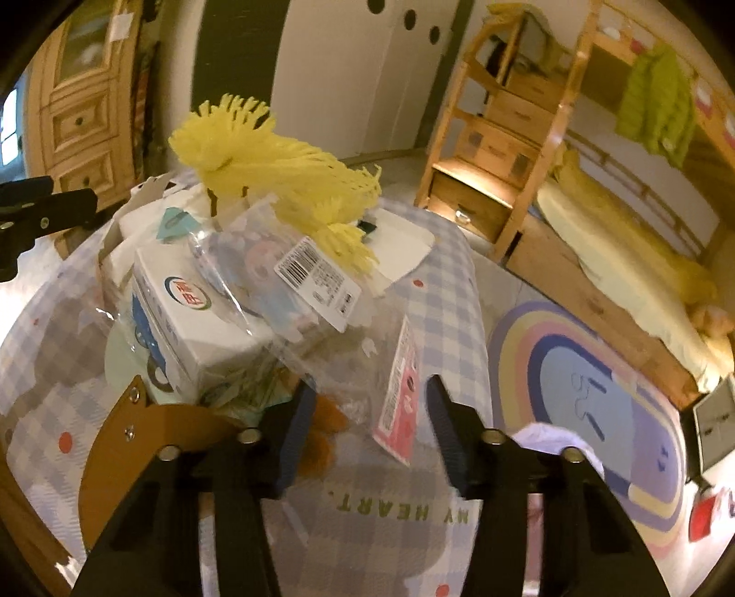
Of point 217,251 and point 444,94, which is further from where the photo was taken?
point 444,94

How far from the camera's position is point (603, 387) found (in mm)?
789

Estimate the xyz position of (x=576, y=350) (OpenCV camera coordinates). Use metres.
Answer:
(0.812, 0.147, 0.899)

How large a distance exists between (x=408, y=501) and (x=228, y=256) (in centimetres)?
14.3

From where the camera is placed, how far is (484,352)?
238 mm

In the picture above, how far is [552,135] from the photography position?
2.434 feet

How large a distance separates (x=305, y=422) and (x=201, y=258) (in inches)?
2.82

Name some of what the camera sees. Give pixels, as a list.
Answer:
- pink-labelled clear wrapper (398, 391)

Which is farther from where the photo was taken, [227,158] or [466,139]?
[466,139]

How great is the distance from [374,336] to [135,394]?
0.12 meters

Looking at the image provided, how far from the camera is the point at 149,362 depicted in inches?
4.00

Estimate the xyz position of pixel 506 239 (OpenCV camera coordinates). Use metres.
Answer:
(0.582, -0.317, 1.090)

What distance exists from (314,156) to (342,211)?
0.179ft

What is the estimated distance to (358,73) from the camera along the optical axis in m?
1.12

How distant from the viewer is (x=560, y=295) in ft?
3.42

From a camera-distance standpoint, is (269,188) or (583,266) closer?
(269,188)

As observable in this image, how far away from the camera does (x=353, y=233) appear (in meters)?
0.20

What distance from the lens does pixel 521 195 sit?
95.4 centimetres
